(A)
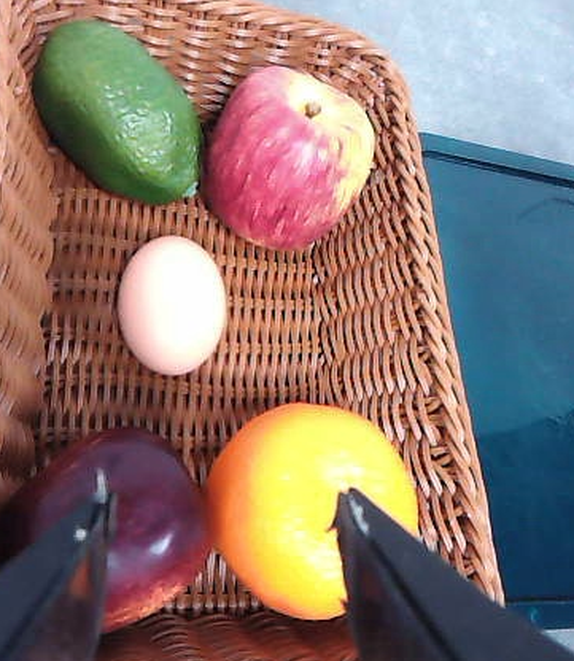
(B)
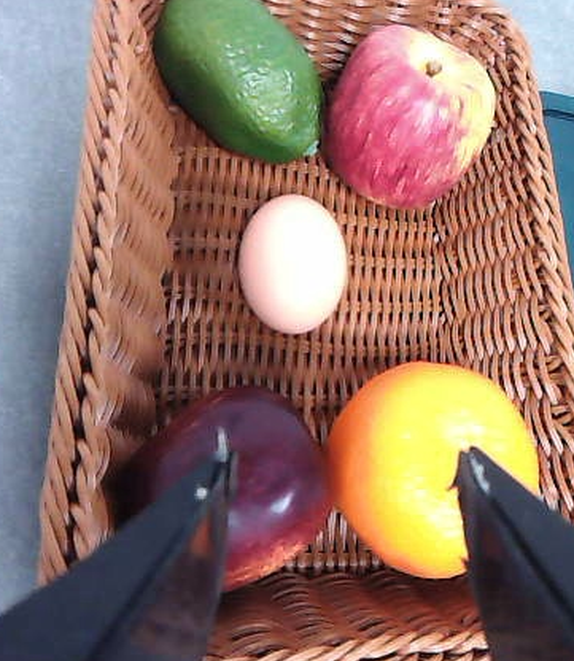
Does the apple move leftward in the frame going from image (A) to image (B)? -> no
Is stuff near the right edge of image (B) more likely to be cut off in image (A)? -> no
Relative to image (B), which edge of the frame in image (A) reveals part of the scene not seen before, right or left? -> right
